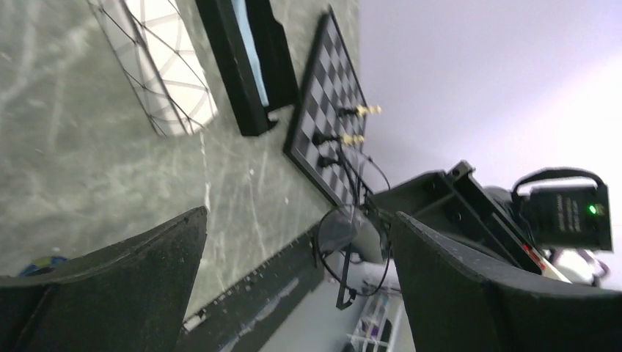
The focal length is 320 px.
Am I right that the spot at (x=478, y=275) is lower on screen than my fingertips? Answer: Yes.
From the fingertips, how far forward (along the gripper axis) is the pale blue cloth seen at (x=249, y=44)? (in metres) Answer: The pale blue cloth seen at (x=249, y=44) is 0.282 metres ahead.
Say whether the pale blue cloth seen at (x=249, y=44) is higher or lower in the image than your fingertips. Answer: In the image, the pale blue cloth seen at (x=249, y=44) appears higher than the fingertips.
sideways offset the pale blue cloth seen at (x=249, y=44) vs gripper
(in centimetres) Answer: From here, 6.9 centimetres to the left.
